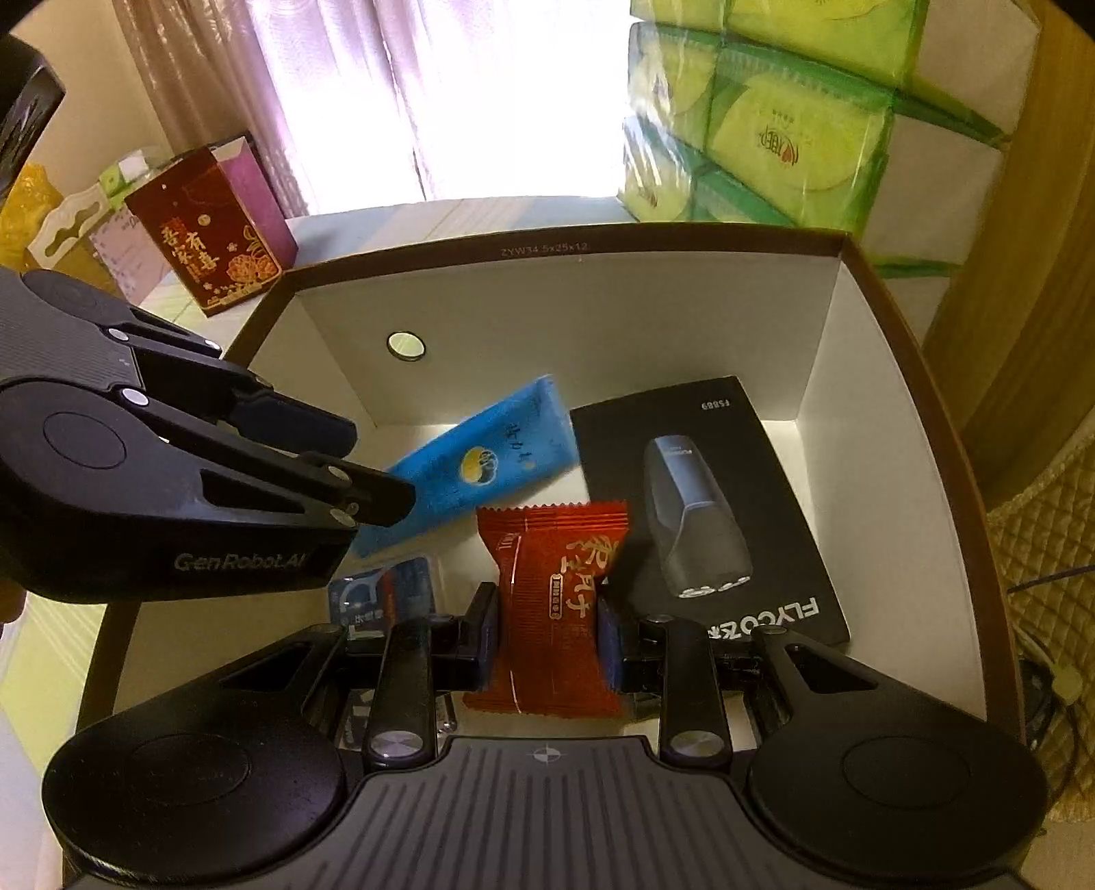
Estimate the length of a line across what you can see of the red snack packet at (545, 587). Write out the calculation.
Physical span ~ 5.9 cm
Opposite edges: (542, 714), (548, 507)
Span in pixels = sqrt((548 - 542)**2 + (714 - 507)**2) = 207 px
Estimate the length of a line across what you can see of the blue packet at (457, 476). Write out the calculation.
Physical span ~ 3.7 cm
Opposite edges: (438, 437), (473, 508)
Span in pixels = sqrt((473 - 438)**2 + (508 - 437)**2) = 79 px
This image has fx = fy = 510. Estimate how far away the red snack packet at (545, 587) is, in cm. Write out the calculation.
Distance from the camera = focal length * physical span / span in pixels = 510 * 5.9 / 207 = 14.5 cm
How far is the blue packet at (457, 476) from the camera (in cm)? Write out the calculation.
Distance from the camera = focal length * physical span / span in pixels = 510 * 3.7 / 79 = 23.9 cm
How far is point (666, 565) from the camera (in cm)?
17.4
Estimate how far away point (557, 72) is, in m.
0.92
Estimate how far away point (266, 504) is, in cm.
9.3
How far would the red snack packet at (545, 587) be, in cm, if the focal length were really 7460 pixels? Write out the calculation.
Distance from the camera = focal length * physical span / span in pixels = 7460 * 5.9 / 207 = 212.6 cm
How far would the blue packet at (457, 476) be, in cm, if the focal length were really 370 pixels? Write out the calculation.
Distance from the camera = focal length * physical span / span in pixels = 370 * 3.7 / 79 = 17.3 cm
